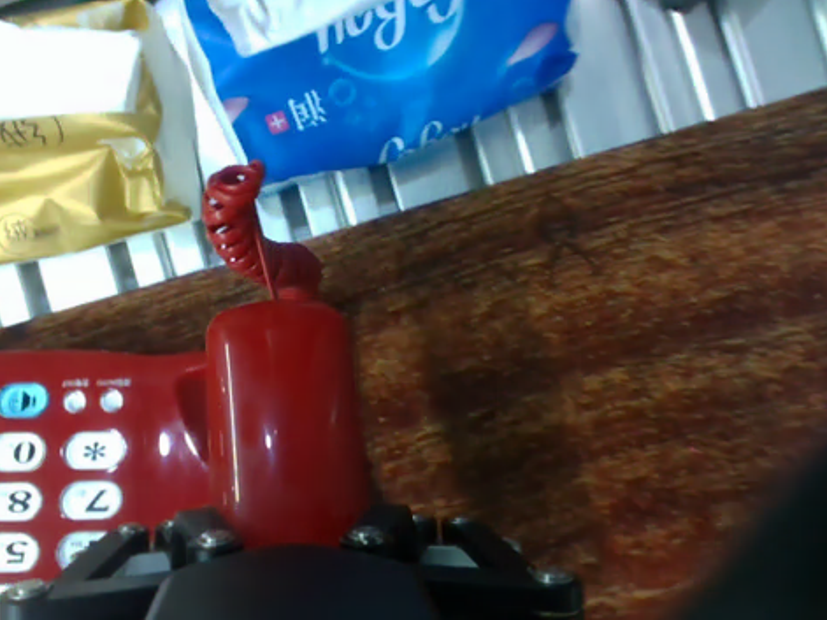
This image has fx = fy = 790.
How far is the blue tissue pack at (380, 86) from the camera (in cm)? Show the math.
True size ≈ 12.9 cm
Edges: (215, 86), (548, 86)
Size in pixels = 548 - 215 = 333 px
Depth = focal length · true size / size in pixels = 790 · 12.9 / 333 = 30.6 cm
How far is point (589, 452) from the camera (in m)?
0.335
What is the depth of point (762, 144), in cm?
33.6
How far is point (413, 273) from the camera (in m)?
0.340
